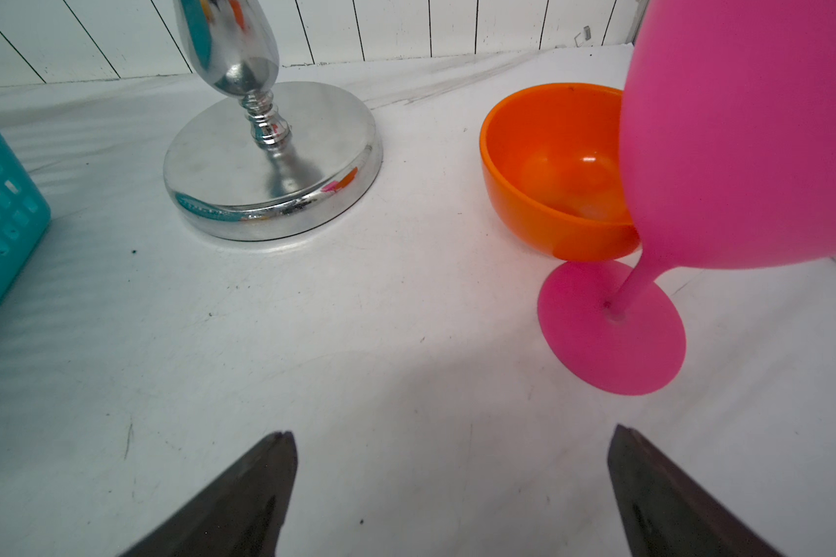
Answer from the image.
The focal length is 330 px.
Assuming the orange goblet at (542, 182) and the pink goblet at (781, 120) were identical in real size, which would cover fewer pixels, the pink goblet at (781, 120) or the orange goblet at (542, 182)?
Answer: the orange goblet
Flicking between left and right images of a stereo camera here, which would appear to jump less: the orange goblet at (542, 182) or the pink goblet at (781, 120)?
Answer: the orange goblet
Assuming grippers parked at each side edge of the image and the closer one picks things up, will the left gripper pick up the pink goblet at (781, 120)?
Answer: no
